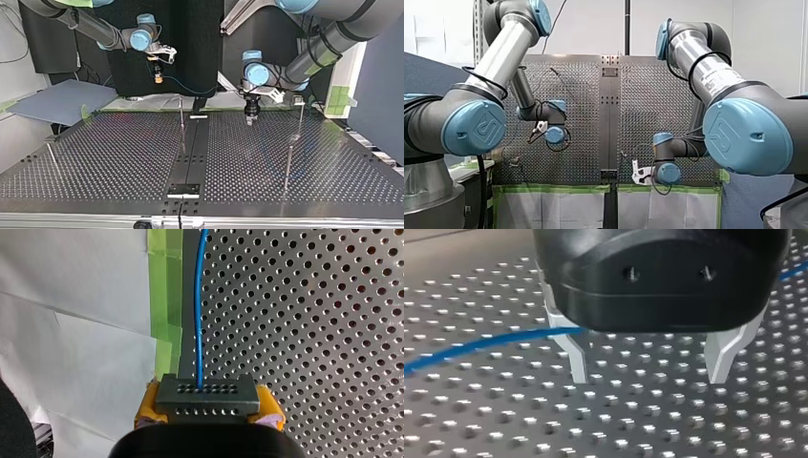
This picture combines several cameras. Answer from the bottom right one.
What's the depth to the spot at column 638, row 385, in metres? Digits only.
0.233
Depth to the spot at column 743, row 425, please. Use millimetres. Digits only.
217
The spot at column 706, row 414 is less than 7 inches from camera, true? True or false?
False.
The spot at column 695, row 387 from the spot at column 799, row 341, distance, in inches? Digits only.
4.2
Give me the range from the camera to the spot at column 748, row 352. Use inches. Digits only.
10.3
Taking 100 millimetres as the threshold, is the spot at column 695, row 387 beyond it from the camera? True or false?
True.
